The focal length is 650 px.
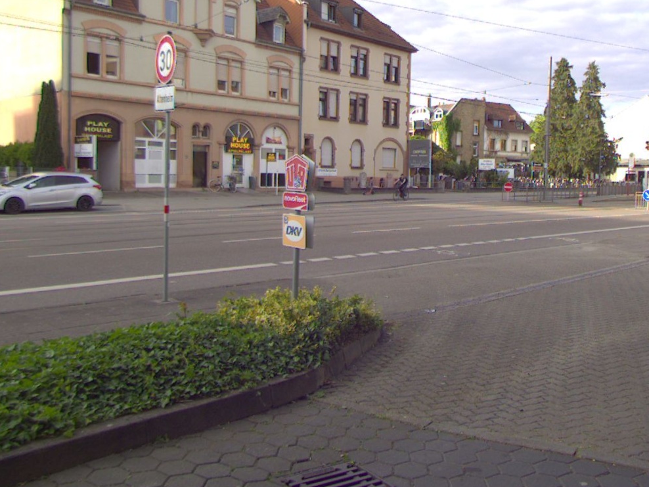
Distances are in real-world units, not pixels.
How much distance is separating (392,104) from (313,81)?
29.9ft

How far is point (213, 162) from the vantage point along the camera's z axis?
39975 mm

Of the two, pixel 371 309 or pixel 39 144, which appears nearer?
pixel 371 309

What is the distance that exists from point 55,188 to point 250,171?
1677 centimetres

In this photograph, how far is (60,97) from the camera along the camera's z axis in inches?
1318

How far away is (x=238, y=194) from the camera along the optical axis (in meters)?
35.5

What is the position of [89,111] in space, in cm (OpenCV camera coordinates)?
(-1229, -672, 3497)

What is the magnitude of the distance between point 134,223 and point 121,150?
18.8 meters

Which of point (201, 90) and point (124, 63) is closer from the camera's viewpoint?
point (124, 63)

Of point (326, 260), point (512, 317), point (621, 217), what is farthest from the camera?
point (621, 217)

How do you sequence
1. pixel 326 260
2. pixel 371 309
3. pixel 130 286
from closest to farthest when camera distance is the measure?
pixel 371 309
pixel 130 286
pixel 326 260

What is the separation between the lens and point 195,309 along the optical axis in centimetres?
811

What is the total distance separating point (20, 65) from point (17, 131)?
138 inches

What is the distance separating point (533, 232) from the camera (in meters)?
18.9

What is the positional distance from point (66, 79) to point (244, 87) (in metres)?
11.2

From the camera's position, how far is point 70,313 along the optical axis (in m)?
7.67

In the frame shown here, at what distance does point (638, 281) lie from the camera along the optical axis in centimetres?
997

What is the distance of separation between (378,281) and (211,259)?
12.9 ft

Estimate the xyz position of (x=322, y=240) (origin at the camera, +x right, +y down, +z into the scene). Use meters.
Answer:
(-0.01, -0.08, 15.75)

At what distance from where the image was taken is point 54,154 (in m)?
33.1

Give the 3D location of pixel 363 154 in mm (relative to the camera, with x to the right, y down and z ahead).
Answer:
(3072, -6622, 49655)

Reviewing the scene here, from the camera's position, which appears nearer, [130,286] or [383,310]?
[383,310]

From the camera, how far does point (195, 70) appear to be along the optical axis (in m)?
38.6
